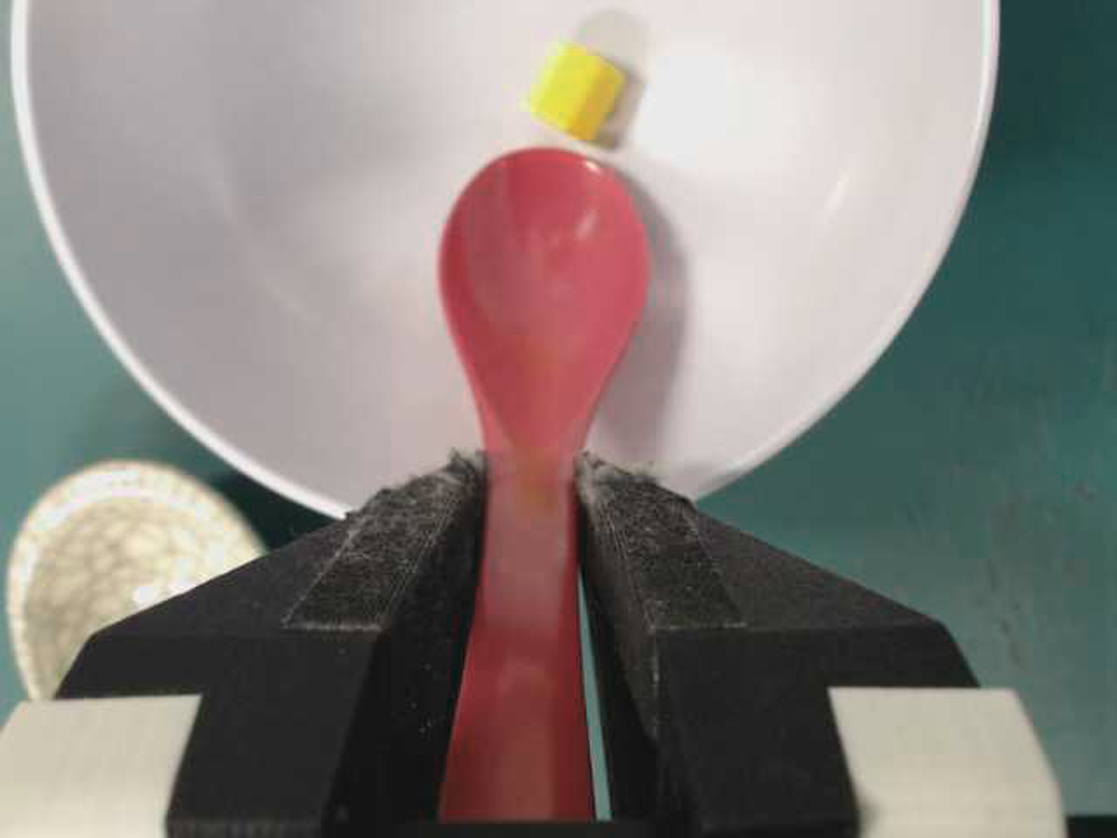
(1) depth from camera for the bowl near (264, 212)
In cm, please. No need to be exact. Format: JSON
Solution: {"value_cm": 21}
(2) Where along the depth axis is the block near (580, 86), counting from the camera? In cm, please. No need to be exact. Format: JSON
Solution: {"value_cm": 20}
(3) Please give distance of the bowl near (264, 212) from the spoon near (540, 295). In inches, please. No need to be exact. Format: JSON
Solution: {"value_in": 2}
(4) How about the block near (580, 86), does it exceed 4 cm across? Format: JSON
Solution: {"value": false}
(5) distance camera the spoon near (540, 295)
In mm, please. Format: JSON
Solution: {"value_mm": 191}
